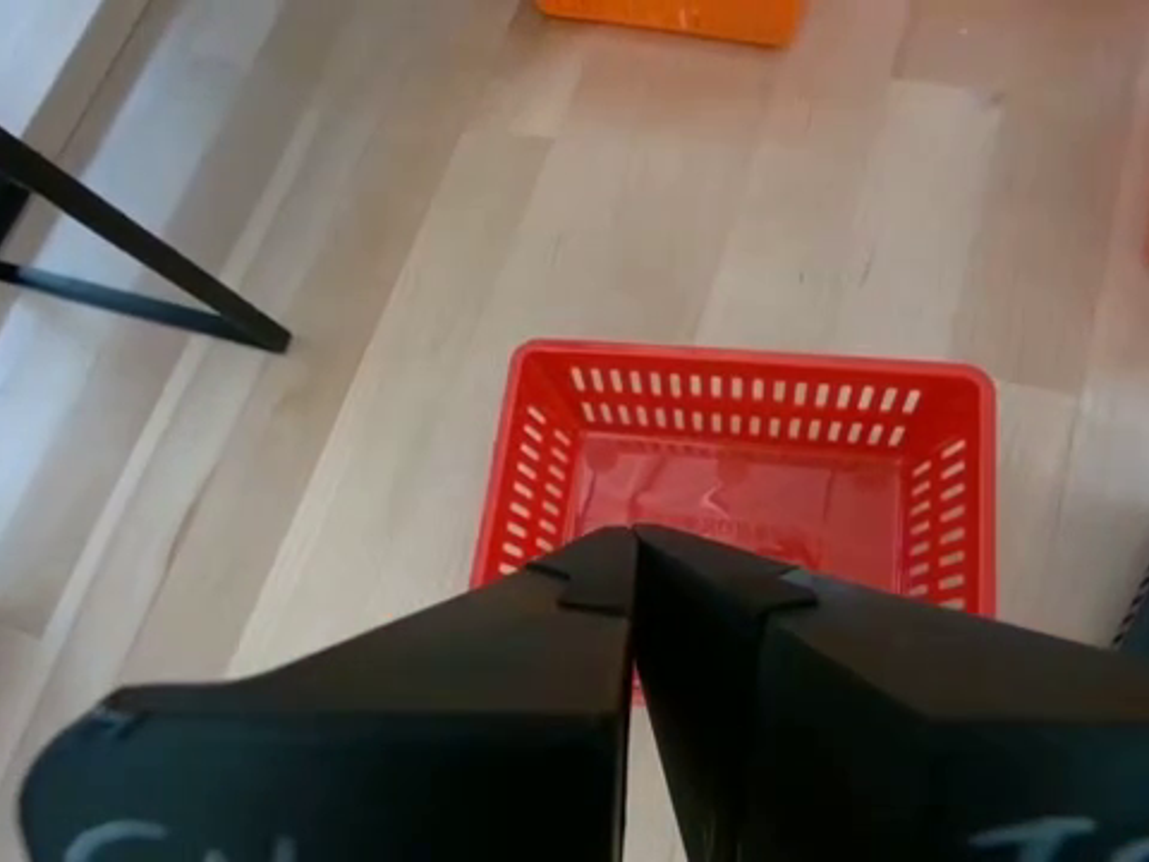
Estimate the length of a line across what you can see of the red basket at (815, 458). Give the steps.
Physical size ~ 14.6 cm
Edge pixels: (493, 461), (992, 489)
Apparent size = sqrt((992 - 493)**2 + (489 - 461)**2) = 500 px
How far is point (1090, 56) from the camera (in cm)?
31.4
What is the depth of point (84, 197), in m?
0.24
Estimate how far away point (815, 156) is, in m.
0.33
